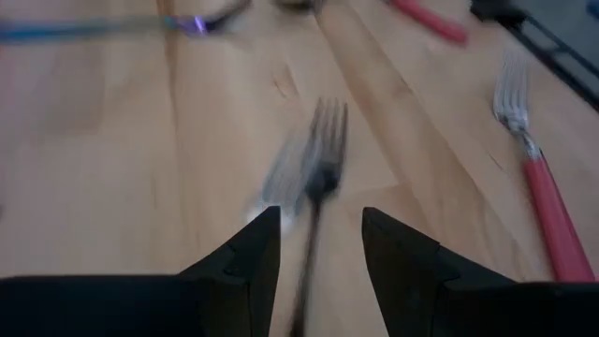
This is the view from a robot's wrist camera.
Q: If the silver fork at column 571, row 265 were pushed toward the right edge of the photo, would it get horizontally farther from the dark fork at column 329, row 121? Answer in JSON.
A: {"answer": "yes"}
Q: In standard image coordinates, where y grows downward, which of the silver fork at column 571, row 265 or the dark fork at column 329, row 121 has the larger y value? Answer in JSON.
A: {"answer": "the silver fork"}
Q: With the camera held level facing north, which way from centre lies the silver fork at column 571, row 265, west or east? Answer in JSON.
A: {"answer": "east"}
